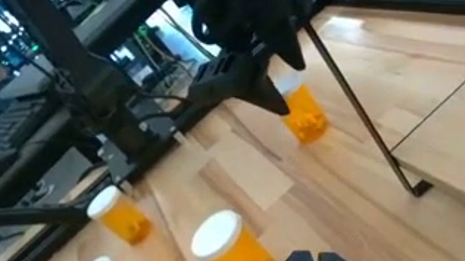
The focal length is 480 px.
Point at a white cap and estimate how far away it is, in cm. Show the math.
Pixel: (219, 230)
Endpoints: (196, 256), (237, 215)
Span in pixels = √((237 - 196)² + (256 - 215)²) = 58 px
Real span ≈ 4.5 cm
Depth = focal length · real span / span in pixels = 480 · 4.5 / 58 = 37.2 cm
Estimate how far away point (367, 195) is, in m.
0.40
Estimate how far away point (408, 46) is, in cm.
52.6
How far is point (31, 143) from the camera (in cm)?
106.5
